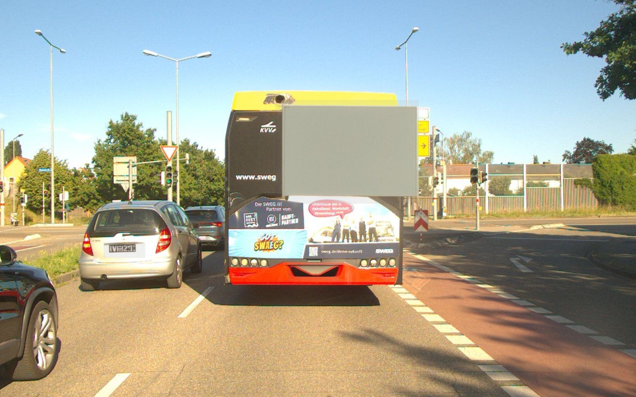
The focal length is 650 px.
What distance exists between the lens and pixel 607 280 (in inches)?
522

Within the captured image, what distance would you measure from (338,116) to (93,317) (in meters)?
4.34

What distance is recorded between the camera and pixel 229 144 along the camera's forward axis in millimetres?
9077

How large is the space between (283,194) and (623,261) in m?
10.8

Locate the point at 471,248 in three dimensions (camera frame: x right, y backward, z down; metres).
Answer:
(5.21, -22.05, 1.61)

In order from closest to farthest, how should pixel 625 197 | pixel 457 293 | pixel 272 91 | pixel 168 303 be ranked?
1. pixel 272 91
2. pixel 168 303
3. pixel 457 293
4. pixel 625 197

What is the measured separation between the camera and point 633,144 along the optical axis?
78830mm

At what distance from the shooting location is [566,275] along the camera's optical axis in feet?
46.8

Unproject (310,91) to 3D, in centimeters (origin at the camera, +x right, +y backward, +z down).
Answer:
(-10, -921, -145)

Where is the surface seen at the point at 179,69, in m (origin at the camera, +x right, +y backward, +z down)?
(-7.04, -32.96, -6.27)

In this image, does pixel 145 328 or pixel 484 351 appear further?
pixel 145 328

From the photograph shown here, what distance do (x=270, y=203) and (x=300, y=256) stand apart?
0.83 m

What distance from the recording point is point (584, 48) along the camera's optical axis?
47.4ft

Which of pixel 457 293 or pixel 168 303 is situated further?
pixel 457 293

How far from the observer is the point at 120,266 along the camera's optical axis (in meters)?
11.3

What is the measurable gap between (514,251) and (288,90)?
45.0ft

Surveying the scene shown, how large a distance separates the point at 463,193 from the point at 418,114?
36.2 m

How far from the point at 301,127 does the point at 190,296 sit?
3595mm

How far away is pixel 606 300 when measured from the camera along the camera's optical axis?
415 inches

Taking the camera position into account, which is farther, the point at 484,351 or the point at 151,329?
the point at 151,329

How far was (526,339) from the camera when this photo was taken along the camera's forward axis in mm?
7600

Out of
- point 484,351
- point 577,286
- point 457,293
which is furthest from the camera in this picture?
point 577,286

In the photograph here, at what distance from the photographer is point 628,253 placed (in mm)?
18169
